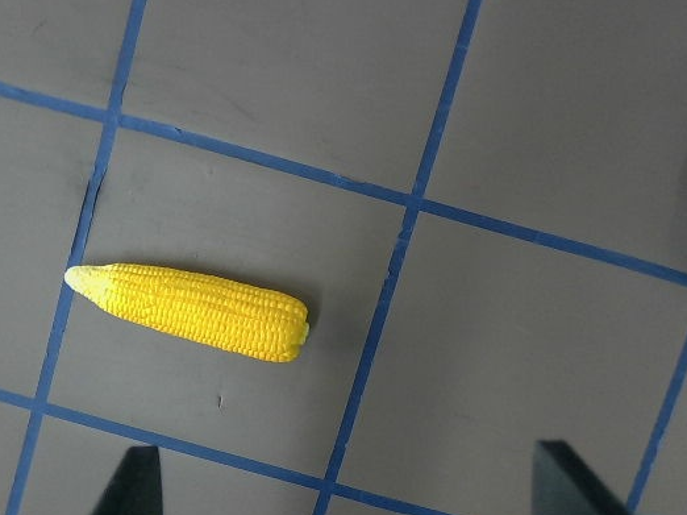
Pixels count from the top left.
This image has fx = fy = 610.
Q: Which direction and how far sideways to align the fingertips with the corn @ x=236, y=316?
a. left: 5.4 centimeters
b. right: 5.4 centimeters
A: a
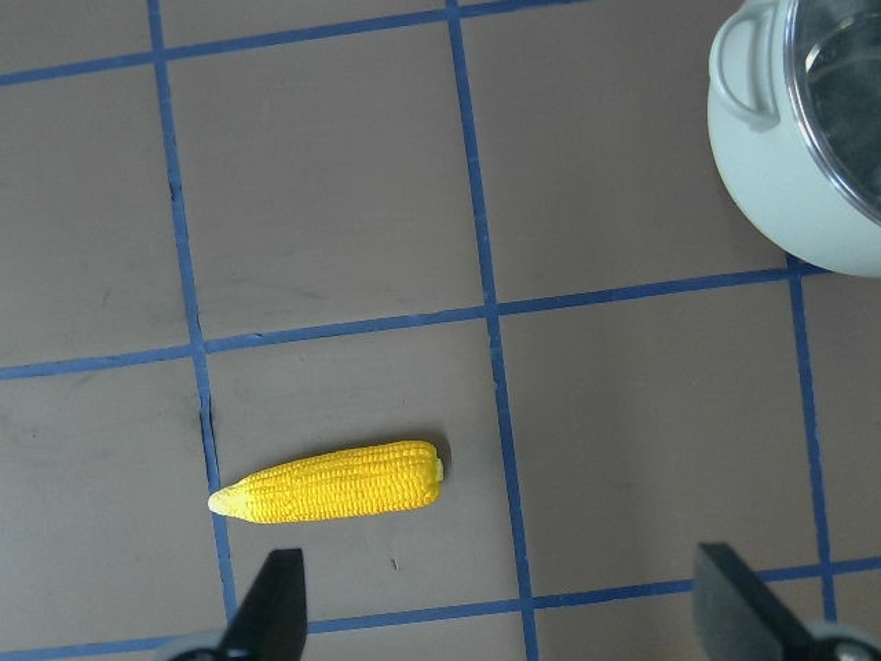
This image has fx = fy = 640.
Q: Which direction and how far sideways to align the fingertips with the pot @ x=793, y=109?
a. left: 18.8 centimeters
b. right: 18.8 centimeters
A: b
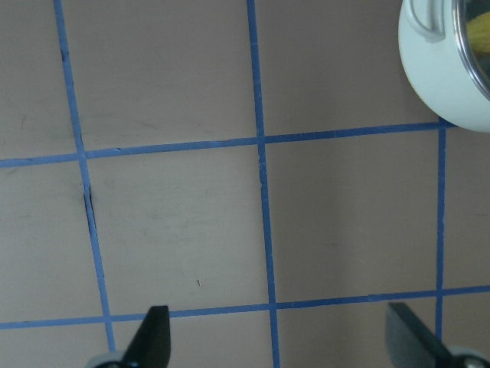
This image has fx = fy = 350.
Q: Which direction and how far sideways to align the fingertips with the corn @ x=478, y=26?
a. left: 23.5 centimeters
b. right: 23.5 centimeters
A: b
